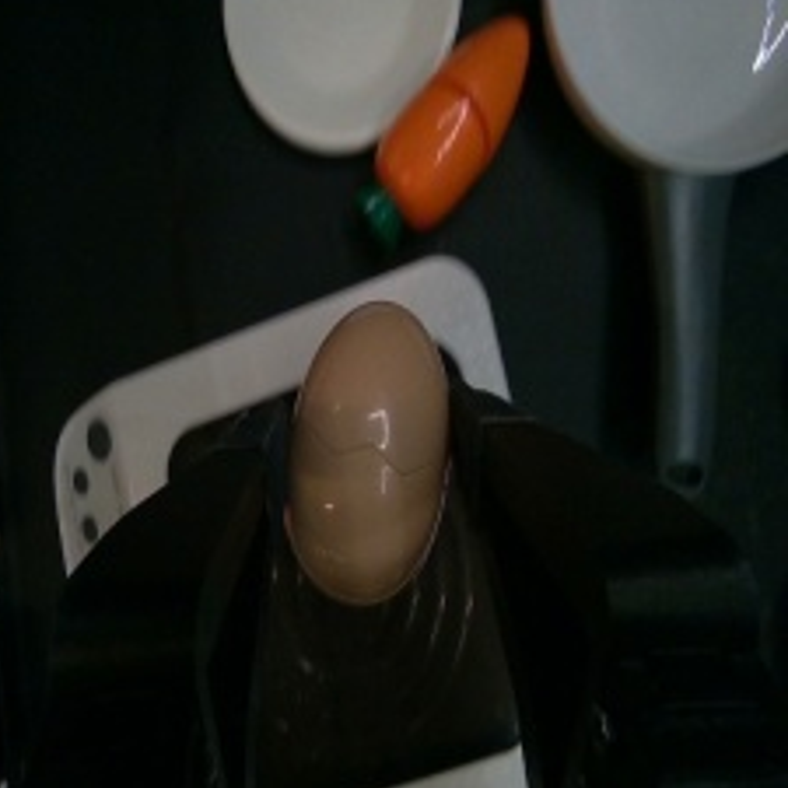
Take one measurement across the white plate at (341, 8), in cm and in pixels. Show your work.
Real span ≈ 10.4 cm
Edge pixels: (225, 29), (457, 29)
Apparent span = 457 - 225 = 232 px
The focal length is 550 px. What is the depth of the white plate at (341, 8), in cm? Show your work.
Depth = focal length * real span / apparent span = 550 * 10.4 / 232 = 24.7 cm
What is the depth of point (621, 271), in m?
0.23
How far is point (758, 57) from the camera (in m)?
0.23
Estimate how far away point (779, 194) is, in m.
0.23
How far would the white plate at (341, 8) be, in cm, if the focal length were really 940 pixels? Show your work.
Depth = focal length * real span / apparent span = 940 * 10.4 / 232 = 42.1 cm
